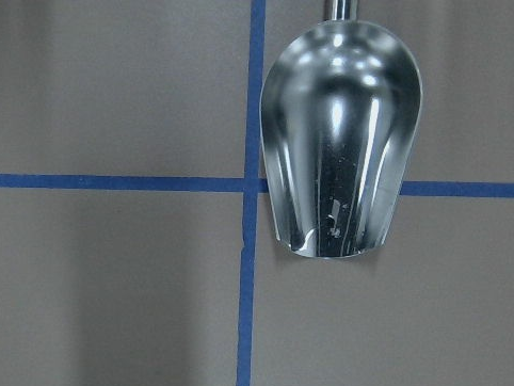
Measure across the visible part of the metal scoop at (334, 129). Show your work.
True size ≈ 9.5 cm
Edge pixels: (261, 129), (417, 129)
Size in the image = 417 − 261 = 156 px
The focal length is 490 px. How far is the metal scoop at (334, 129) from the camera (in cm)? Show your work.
Depth = focal length × true size ÷ size in the image = 490 × 9.5 ÷ 156 = 29.8 cm
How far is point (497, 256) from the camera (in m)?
0.335
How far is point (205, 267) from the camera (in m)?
0.356
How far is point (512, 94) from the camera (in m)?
0.329
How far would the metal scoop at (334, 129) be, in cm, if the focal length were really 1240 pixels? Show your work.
Depth = focal length × true size ÷ size in the image = 1240 × 9.5 ÷ 156 = 75.5 cm
